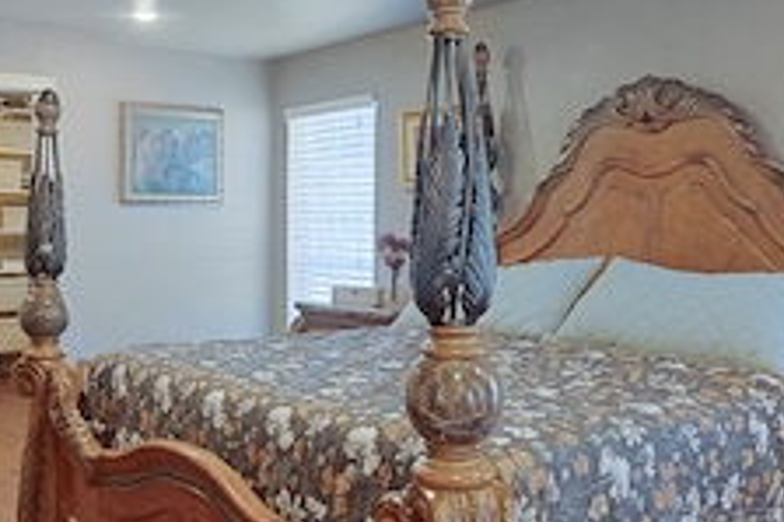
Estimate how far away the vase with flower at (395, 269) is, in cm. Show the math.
Edges: (392, 231), (396, 308)
True span ≈ 40.9 cm
Span in the image = √((396 - 392)² + (308 - 231)²) = 77 px
Focal length ≈ 940 px
Depth = focal length · true span / span in the image = 940 · 40.9 / 77 = 499.3 cm
